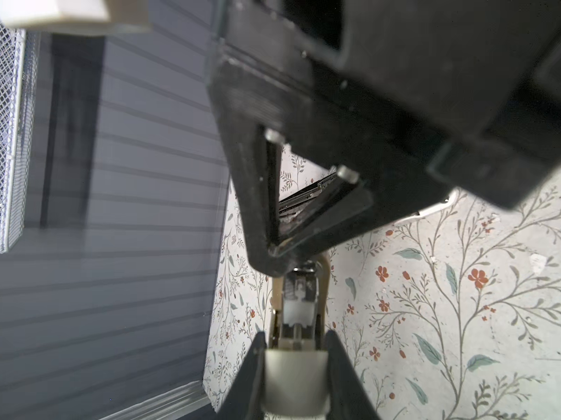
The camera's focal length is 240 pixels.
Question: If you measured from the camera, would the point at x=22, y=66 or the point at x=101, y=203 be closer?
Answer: The point at x=22, y=66.

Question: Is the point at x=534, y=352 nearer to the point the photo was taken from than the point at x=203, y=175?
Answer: Yes.

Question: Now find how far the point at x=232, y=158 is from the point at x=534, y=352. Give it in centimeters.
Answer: Roughly 27.7 cm.

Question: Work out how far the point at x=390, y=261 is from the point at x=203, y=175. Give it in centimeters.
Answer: Roughly 49.5 cm.

